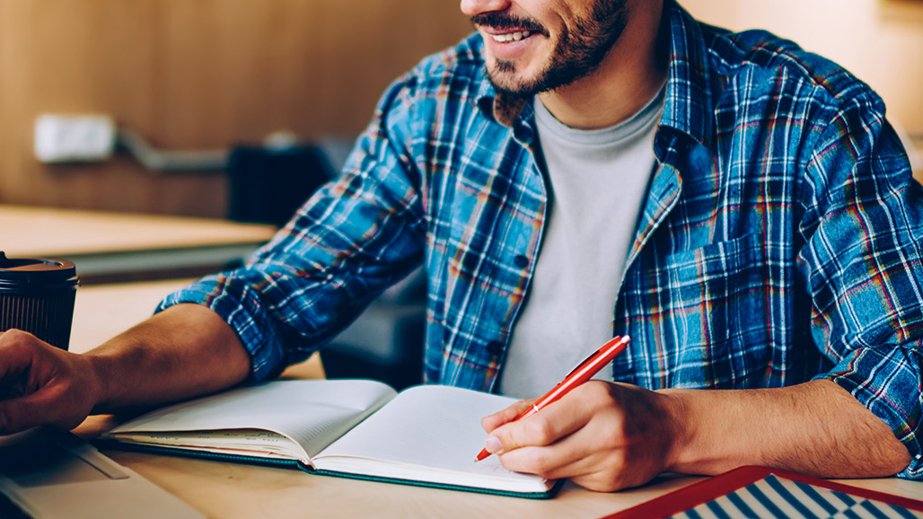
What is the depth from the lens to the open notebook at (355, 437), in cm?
84.2
